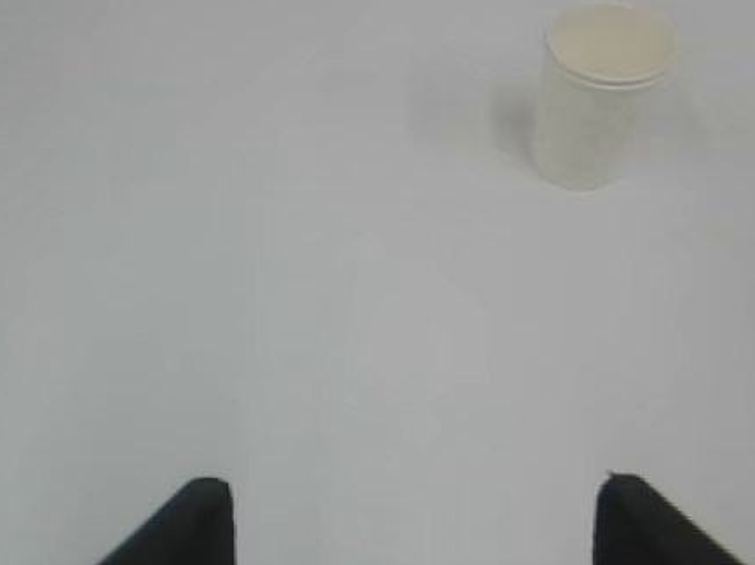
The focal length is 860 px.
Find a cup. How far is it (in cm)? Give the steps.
Position in the image: (611, 51)
Edge pixels: (547, 177), (628, 5)
Span in the image = √((628 - 547)² + (177 - 5)²) = 190 px
Physical span ≈ 10.5 cm
Depth = focal length · physical span / span in the image = 860 · 10.5 / 190 = 47.5 cm
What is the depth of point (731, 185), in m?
0.525
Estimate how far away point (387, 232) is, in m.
0.470
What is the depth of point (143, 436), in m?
0.378
